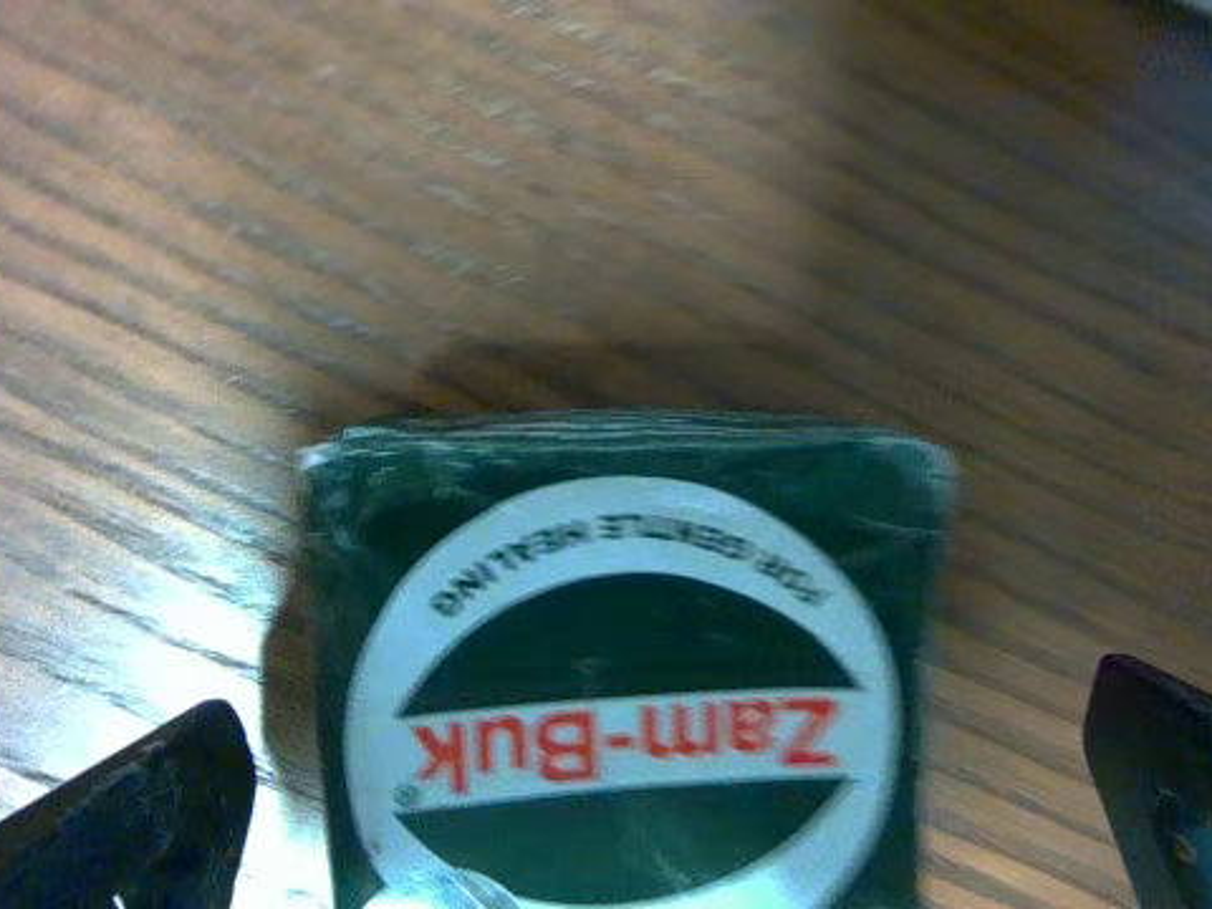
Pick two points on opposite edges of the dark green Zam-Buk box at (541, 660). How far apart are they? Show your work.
Actual span ≈ 6.0 cm
Edge pixels: (319, 660), (915, 660)
Span in pixels = 915 − 319 = 596 px
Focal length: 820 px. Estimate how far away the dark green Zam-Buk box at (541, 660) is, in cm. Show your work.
Depth = focal length × actual span ÷ span in pixels = 820 × 6.0 ÷ 596 = 8.3 cm
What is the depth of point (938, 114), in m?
0.10
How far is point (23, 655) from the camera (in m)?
0.10
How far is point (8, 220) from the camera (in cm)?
9.4
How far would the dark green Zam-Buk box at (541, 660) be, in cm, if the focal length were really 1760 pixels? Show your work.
Depth = focal length × actual span ÷ span in pixels = 1760 × 6.0 ÷ 596 = 17.7 cm
